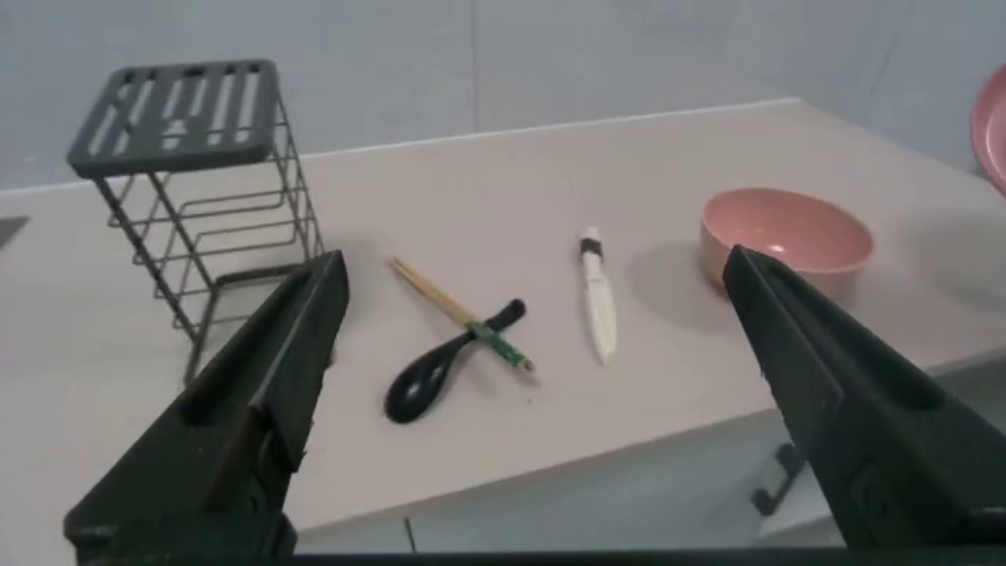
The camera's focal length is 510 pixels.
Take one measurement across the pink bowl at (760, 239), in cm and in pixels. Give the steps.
Real size ≈ 15.2 cm
Edge pixels: (701, 234), (871, 249)
Apparent size = √((871 − 701)² + (249 − 234)²) = 171 px
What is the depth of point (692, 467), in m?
0.453
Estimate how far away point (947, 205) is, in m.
0.693
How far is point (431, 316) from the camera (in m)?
0.478
